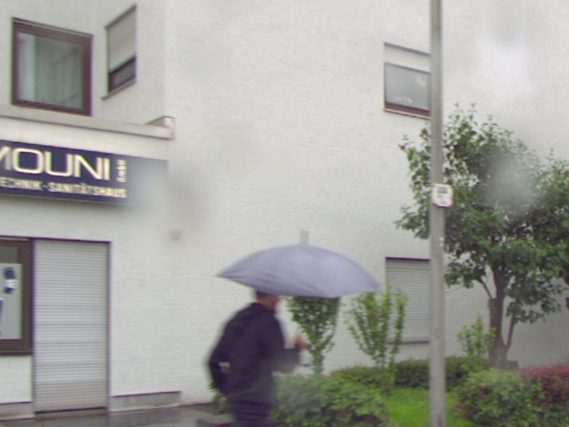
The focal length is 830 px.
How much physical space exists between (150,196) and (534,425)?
5.58 meters

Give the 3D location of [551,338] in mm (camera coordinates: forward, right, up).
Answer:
(15366, 5115, -2296)

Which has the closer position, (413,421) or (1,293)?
(413,421)

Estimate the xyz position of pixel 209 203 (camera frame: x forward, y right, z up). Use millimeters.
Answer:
(11703, -1015, 118)

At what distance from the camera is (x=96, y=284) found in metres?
10.8

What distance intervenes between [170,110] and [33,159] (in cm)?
204

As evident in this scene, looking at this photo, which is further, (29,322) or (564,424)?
(29,322)

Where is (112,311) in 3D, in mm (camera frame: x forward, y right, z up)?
(10742, -2158, -1208)

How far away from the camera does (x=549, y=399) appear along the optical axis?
349 inches

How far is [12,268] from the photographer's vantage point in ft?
33.7

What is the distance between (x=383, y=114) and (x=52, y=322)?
20.1 ft

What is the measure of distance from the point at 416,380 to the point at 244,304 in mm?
7320

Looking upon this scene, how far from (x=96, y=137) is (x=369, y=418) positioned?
5197 mm

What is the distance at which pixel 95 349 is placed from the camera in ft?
35.0

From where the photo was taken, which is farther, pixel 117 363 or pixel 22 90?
pixel 22 90

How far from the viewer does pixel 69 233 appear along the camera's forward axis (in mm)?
10588

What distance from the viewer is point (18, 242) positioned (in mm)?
10270

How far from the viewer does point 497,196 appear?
1148 centimetres

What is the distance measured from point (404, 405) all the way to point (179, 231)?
3.80m

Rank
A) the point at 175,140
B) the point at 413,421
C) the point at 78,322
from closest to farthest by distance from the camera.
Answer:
the point at 413,421 → the point at 78,322 → the point at 175,140

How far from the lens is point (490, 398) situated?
8.05 m

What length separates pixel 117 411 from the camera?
10597 mm

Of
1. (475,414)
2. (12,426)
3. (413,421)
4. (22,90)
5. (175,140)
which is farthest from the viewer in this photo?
(22,90)
